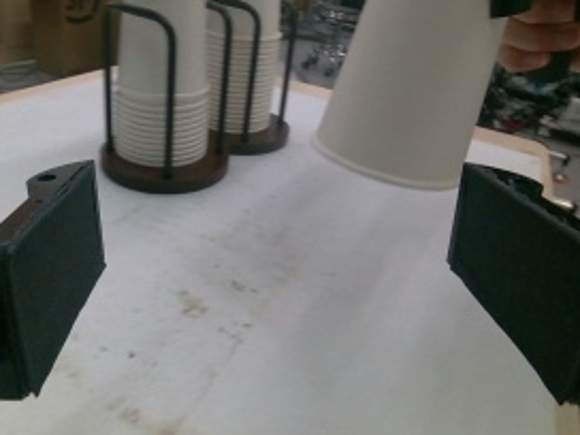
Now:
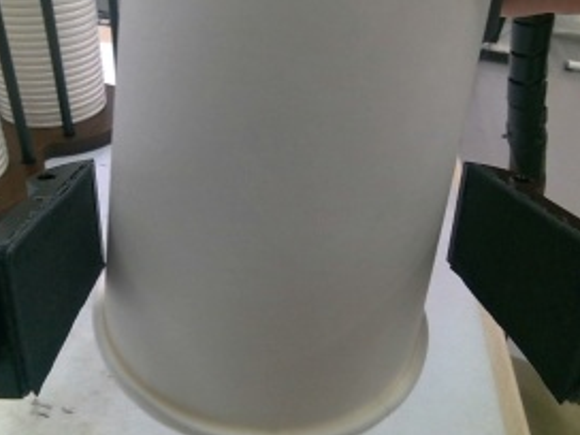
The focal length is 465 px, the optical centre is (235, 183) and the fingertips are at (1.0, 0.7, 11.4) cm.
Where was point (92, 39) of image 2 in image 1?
[272, 76]
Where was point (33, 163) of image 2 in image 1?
[220, 153]
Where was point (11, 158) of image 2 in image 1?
[209, 148]
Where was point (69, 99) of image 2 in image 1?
[251, 115]
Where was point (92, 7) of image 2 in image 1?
[277, 54]
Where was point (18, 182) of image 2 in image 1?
[213, 163]
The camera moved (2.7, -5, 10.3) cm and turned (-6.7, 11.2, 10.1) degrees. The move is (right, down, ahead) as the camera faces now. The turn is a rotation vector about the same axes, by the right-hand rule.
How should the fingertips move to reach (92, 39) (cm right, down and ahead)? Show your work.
Match in image 1: (272, 76)
Lens distortion: small
With the camera's turn undone = (272, 76) rotated by (6.7, -11.2, -10.1) degrees = (156, 19)
Shift in x = 156 - 92 = 64 px
Pixels from centre = 156 - 235 = -79 px
Depth = (focal length * move right - pixels from centre * move ahead) / shift = (465 * 2.7 - (-79) * 10.3) / 64 = (1255.5 - (-813.7)) / 64 = 2069.2 / 64 = 32.3 cm
Right of the camera = (x - centre x) * depth / focal length = (92 - 235) * 32.3 / 465 = -9.9 cm
Down from the camera = (y - centre y) * depth / focal length = (39 - 183) * 32.3 / 465 = -10.0 cm
Offset = (right, down, depth) - fingertips = (-9.9, -10.0, 32.3) - (1.0, 0.7, 11.4) = (-10.9, -10.7, 20.9) cm
Would the fingertips close on that exact spot? no
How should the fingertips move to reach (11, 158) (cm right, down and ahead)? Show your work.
Match in image 1: (209, 148)
Lens distortion: small
With the camera's turn undone = (209, 148) rotated by (6.7, -11.2, -10.1) degrees = (104, 104)
Shift in x = 104 - 11 = 93 px
Pixels from centre = 104 - 235 = -131 px
Depth = (focal length * move right - pixels from centre * move ahead) / shift = (465 * 2.7 - (-131) * 10.3) / 93 = (1255.5 - (-1349.3)) / 93 = 2604.8 / 93 = 28.0 cm
Right of the camera = (x - centre x) * depth / focal length = (11 - 235) * 28.0 / 465 = -13.5 cm
Down from the camera = (y - centre y) * depth / focal length = (158 - 183) * 28.0 / 465 = -1.5 cm
Offset = (right, down, depth) - fingertips = (-13.5, -1.5, 28.0) - (1.0, 0.7, 11.4) = (-14.5, -2.2, 16.6) cm
Would the fingertips close on that exact spot? no
